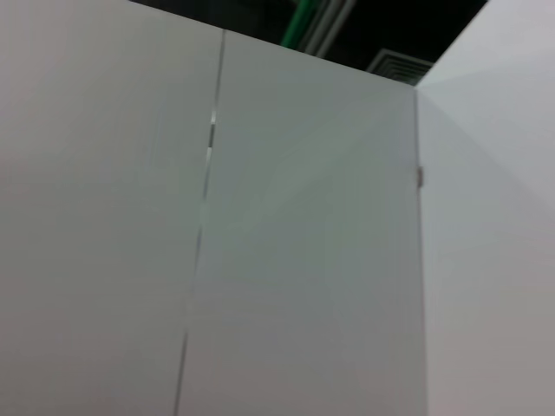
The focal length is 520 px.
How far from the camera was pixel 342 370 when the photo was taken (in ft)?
2.615

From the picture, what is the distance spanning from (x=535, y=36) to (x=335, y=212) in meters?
0.390

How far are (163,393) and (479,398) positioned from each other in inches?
17.03

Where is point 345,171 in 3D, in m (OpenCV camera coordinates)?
(0.110, -0.068, 0.925)

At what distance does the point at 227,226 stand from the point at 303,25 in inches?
72.60

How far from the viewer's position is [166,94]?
848 millimetres

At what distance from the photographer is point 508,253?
0.722 m

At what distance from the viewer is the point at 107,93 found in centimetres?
81.5

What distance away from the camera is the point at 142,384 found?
2.312 feet

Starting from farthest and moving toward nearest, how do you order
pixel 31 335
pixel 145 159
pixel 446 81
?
1. pixel 446 81
2. pixel 145 159
3. pixel 31 335

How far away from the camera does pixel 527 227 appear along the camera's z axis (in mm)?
693

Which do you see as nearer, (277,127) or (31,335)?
(31,335)

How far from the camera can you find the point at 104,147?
79.0cm

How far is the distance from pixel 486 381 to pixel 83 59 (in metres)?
0.755

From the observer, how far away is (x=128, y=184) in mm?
787

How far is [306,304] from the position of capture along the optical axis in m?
0.818

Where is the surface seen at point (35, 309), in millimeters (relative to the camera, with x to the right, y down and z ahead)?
(-327, 133, 700)

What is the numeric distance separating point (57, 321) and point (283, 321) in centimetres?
31.4

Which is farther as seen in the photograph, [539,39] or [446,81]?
[446,81]

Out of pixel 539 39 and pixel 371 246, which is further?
pixel 371 246

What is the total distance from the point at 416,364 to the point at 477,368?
0.376 ft

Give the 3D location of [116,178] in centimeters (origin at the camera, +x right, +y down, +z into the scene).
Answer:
(-24.8, -4.5, 78.3)

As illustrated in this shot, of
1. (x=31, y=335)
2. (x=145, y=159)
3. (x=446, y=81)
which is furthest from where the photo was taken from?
(x=446, y=81)
